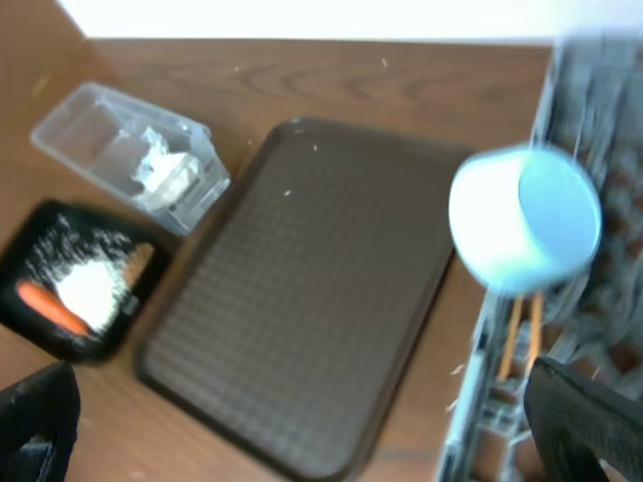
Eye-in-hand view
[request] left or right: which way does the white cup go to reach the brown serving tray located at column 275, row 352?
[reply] Left
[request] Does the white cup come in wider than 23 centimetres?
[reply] No
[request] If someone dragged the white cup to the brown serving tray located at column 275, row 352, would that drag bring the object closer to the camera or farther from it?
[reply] Farther
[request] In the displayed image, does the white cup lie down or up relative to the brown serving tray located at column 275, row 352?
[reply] Up
